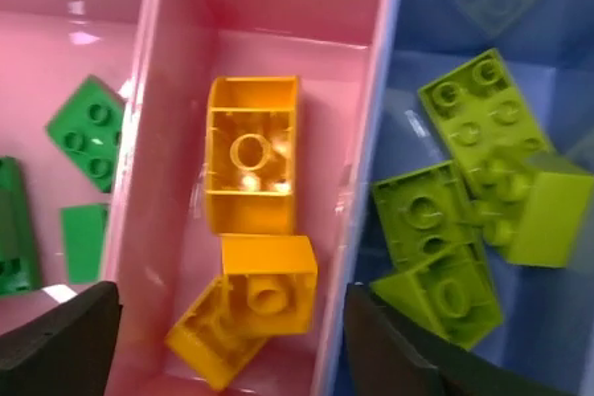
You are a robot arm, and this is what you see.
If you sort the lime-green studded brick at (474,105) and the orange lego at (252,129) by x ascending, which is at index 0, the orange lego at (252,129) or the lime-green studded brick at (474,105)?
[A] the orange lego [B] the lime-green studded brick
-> A
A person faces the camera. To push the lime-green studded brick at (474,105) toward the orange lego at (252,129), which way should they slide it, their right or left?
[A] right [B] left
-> A
